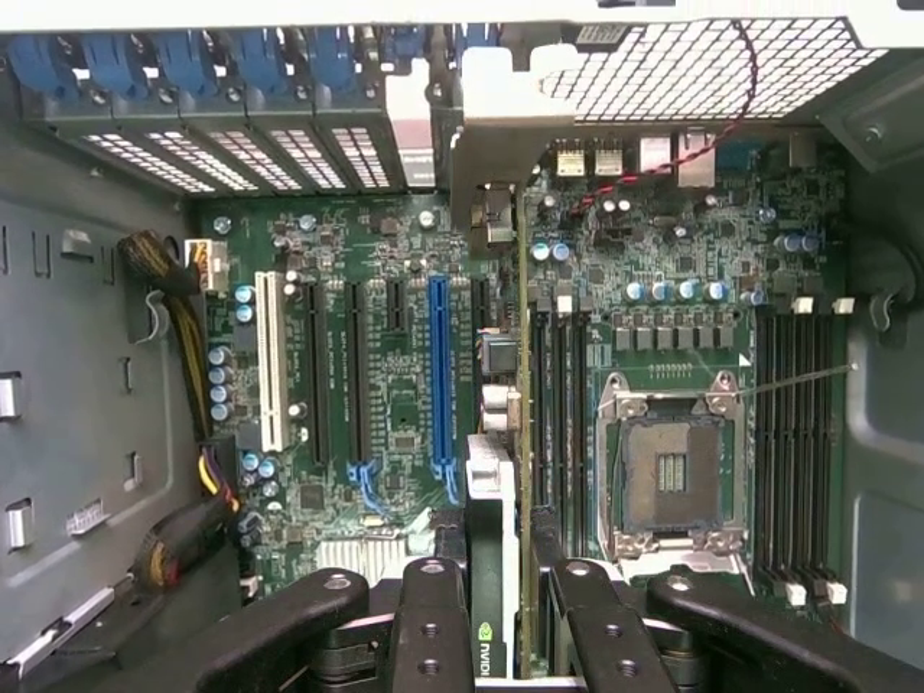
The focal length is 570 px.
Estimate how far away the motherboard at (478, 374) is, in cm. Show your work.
Physical size ~ 31.4 cm
Endpoints: (211, 383), (838, 364)
Apparent size = sqrt((838 - 211)**2 + (383 - 364)**2) = 627 px
Depth = focal length * physical size / apparent size = 570 * 31.4 / 627 = 28.5 cm
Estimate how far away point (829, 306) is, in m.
0.268
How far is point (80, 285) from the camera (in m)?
0.197
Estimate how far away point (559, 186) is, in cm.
27.6
